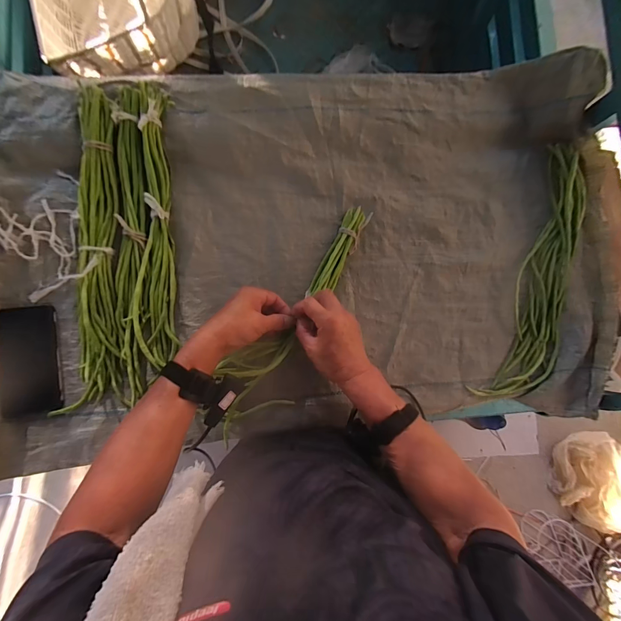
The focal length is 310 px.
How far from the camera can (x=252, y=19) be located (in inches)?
34.75

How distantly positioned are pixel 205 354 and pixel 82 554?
0.690 feet

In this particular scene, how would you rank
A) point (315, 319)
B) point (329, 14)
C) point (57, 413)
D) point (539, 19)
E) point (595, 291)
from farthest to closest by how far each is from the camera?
1. point (329, 14)
2. point (539, 19)
3. point (595, 291)
4. point (57, 413)
5. point (315, 319)

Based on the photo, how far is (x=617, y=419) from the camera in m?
1.549

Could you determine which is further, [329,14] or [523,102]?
[329,14]

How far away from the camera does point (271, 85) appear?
0.562 m

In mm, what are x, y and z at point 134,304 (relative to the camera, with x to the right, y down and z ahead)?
(-285, -10, 506)

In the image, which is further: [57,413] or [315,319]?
[57,413]

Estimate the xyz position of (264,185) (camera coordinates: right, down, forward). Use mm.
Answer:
(-83, -226, 564)

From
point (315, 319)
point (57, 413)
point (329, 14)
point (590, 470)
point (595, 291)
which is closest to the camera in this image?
point (315, 319)

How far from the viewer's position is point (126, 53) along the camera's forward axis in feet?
2.231

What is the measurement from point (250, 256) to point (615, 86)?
651 millimetres

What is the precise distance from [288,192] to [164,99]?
26.0cm

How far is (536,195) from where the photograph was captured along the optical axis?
0.587 metres

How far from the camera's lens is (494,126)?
584 millimetres

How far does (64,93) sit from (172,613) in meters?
0.737

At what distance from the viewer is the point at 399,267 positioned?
56.1 cm

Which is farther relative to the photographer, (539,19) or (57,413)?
(539,19)

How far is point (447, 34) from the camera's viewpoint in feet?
2.963

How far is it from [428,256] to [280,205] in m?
0.284

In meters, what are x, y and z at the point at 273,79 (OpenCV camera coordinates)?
(-0.067, -0.420, 0.567)

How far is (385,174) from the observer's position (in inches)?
22.85

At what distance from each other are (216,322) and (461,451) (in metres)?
0.958
